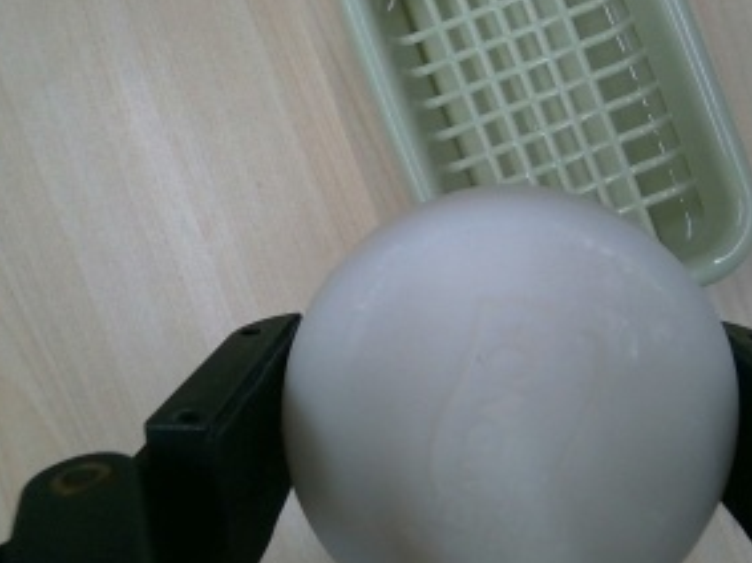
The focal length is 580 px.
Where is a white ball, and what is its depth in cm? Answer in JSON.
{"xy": [511, 410], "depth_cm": 7.0}
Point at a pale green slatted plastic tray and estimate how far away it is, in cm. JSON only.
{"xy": [546, 88], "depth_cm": 16.6}
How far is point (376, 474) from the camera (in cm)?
7.4
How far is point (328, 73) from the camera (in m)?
0.182
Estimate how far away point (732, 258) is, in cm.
14.9
